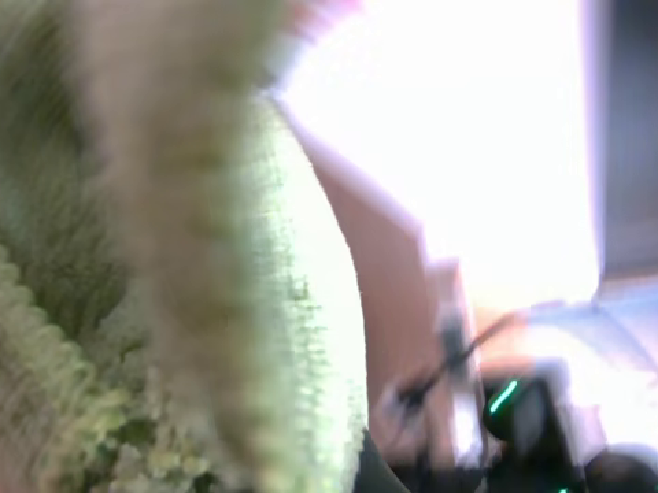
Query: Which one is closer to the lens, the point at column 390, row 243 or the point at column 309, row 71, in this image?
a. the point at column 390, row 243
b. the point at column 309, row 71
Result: b.
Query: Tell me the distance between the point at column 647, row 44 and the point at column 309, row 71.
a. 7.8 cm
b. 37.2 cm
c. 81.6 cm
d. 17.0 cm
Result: c.
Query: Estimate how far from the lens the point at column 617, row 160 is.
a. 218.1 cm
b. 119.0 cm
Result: b.
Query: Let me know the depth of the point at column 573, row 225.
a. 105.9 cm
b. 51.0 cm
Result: a.
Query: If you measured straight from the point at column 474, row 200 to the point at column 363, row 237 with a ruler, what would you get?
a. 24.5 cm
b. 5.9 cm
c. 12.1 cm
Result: a.
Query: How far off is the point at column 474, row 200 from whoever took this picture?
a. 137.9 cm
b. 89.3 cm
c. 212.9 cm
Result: b.
